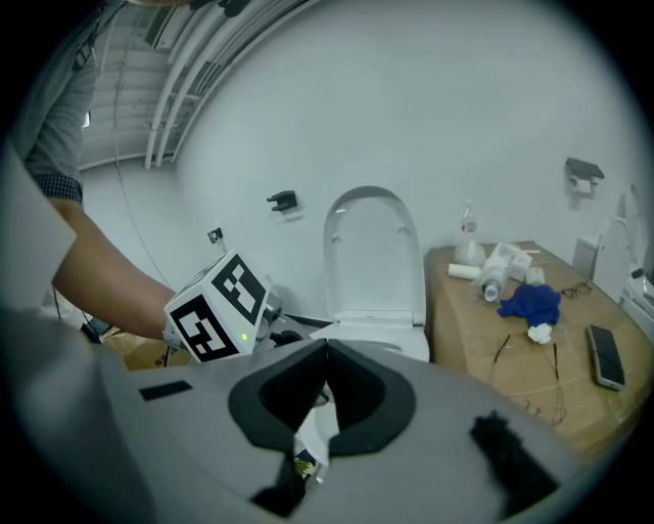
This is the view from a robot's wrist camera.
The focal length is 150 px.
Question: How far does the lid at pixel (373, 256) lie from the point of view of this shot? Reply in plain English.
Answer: The camera sees the lid at pixel (373, 256) at a depth of 56.8 centimetres.

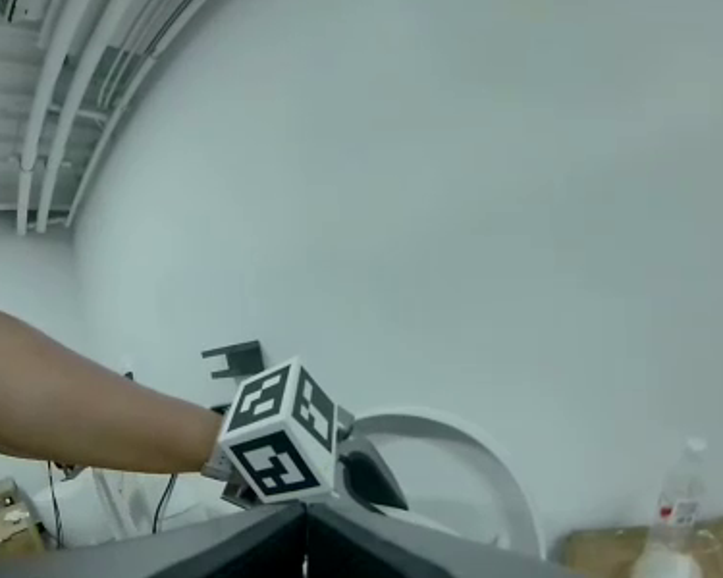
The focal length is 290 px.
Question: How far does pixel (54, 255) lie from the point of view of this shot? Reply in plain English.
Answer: The camera sees pixel (54, 255) at a depth of 182.4 centimetres.

